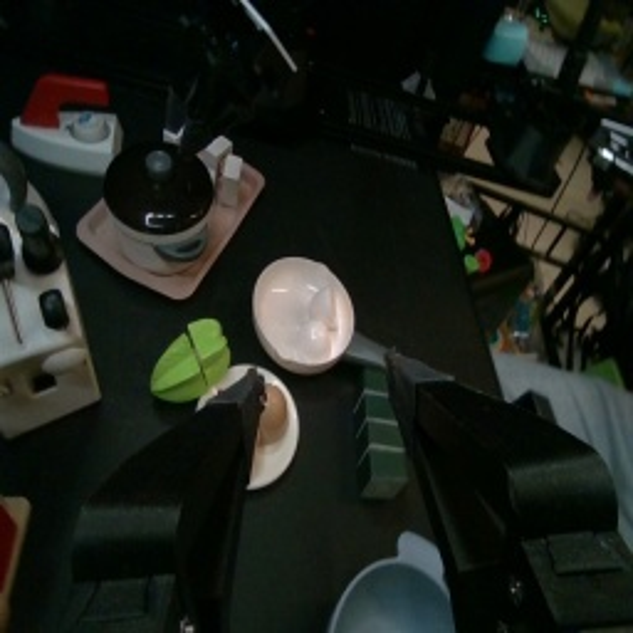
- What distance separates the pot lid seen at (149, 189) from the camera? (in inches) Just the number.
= 14.9
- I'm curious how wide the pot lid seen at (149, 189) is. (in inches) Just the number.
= 4.1
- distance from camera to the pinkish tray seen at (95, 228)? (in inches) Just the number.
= 16.7
